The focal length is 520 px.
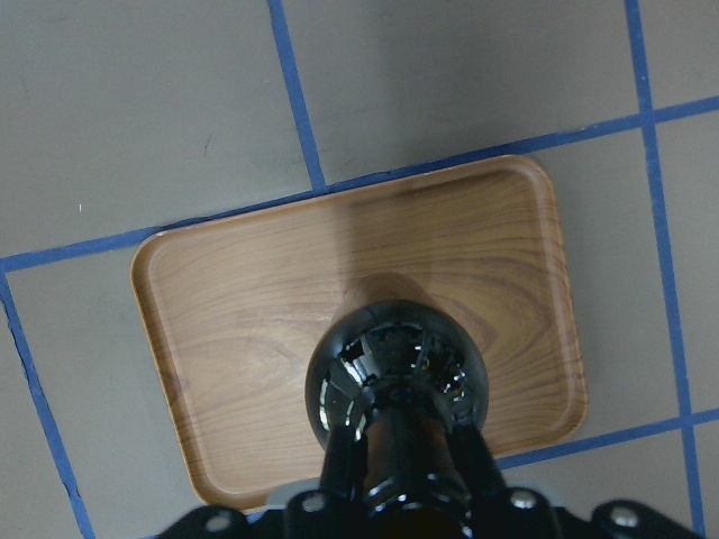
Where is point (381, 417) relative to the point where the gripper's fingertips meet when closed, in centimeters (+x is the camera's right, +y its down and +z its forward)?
(-0.7, -1.2, 0.2)

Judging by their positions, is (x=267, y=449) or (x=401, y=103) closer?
(x=401, y=103)

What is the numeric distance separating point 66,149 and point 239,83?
13.1 centimetres

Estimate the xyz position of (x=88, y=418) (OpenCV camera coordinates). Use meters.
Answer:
(-0.210, 0.112, 0.398)

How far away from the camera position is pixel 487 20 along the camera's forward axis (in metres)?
0.36

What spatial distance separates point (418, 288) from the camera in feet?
1.28

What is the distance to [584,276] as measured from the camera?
39.7 cm

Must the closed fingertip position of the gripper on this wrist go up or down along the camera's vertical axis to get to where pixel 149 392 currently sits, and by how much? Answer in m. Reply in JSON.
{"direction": "down", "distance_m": 0.035}

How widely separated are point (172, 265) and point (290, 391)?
0.13m

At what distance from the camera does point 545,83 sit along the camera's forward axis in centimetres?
37.2

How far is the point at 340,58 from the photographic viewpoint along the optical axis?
0.36m

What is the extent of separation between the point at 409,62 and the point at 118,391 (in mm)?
324

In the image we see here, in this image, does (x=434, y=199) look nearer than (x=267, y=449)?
Yes

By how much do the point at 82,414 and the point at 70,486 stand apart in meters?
0.06

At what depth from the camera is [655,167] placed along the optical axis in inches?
15.16

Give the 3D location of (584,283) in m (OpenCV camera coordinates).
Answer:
(0.169, 0.009, 0.397)

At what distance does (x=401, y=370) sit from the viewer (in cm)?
18.9

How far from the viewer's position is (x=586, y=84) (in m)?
0.37

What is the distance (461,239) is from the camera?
0.39 m

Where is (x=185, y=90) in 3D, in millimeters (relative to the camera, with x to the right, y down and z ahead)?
(-123, -126, 363)

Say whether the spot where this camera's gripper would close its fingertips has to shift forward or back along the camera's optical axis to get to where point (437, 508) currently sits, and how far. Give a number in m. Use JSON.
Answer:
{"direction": "back", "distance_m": 0.048}

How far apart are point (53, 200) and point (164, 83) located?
11.6cm

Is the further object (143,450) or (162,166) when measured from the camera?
(143,450)

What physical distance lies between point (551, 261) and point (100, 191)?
33.3cm

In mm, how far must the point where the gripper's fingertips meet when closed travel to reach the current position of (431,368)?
40
